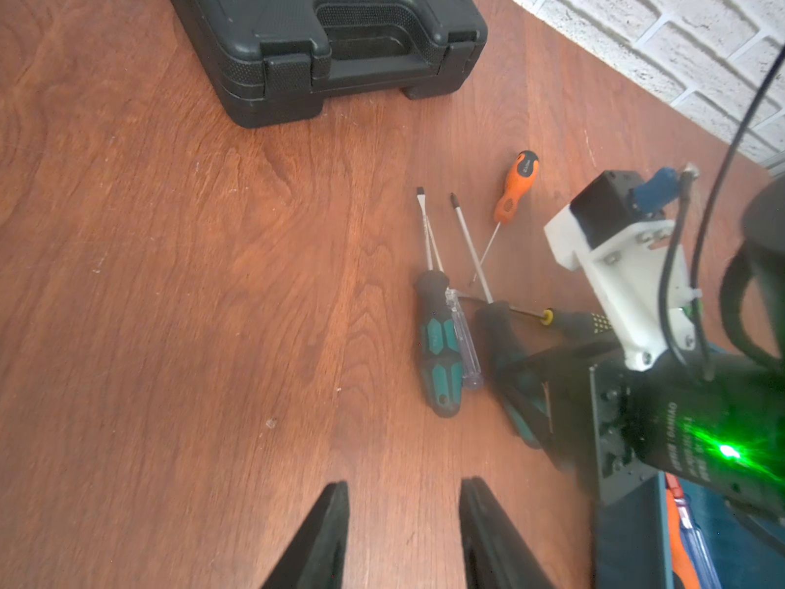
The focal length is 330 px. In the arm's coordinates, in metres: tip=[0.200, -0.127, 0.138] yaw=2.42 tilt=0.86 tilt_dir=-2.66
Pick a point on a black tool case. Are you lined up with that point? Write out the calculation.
Black tool case: pixel (285, 54)
Spot straight below the gripper: (327, 448)
Gap right in the picture ≈ -0.053 m
Gap up in the picture ≈ 0.227 m
Picture right, in the arm's axes = (cos(yaw), sin(yaw)) = (cos(2.42), sin(2.42)) = (-0.751, 0.661)
Picture up, in the arm's axes = (-sin(yaw), cos(yaw)) = (-0.661, -0.751)
Move = gap right × picture right + gap up × picture up = -0.053 × (-0.751, 0.661) + 0.227 × (-0.661, -0.751) = (-0.110, -0.206) m
Target = tip + move = (0.200, -0.127) + (-0.110, -0.206) = (0.090, -0.333) m
Distance to move = √((-0.110)² + (-0.206)²) = 0.234 m
Lined up (within 0.02 m)? 0.234 ≥ 0.02, so no
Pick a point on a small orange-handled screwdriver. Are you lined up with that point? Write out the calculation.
Small orange-handled screwdriver: pixel (524, 170)
Spot straight below the gripper: (327, 448)
Gap right in the picture ≈ 0.169 m
Gap up in the picture ≈ 0.232 m
Picture right, in the arm's axes = (cos(yaw), sin(yaw)) = (cos(2.42), sin(2.42)) = (-0.751, 0.661)
Picture up, in the arm's axes = (-sin(yaw), cos(yaw)) = (-0.661, -0.751)
Move = gap right × picture right + gap up × picture up = 0.169 × (-0.751, 0.661) + 0.232 × (-0.661, -0.751) = (-0.280, -0.063) m
Target = tip + move = (0.200, -0.127) + (-0.280, -0.063) = (-0.080, -0.190) m
Distance to move = √((-0.280)² + (-0.063)²) = 0.287 m
Lined up (within 0.02 m)? 0.287 ≥ 0.02, so no
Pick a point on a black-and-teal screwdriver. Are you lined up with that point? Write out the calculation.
Black-and-teal screwdriver: pixel (442, 362)
Spot straight below the gripper: (327, 448)
Gap right in the picture ≈ 0.070 m
Gap up in the picture ≈ 0.051 m
Picture right, in the arm's axes = (cos(yaw), sin(yaw)) = (cos(2.42), sin(2.42)) = (-0.751, 0.661)
Picture up, in the arm's axes = (-sin(yaw), cos(yaw)) = (-0.661, -0.751)
Move = gap right × picture right + gap up × picture up = 0.070 × (-0.751, 0.661) + 0.051 × (-0.661, -0.751) = (-0.086, 0.008) m
Target = tip + move = (0.200, -0.127) + (-0.086, 0.008) = (0.114, -0.119) m
Distance to move = √((-0.086)² + 0.008²) = 0.086 m
Lined up (within 0.02 m)? 0.086 ≥ 0.02, so no
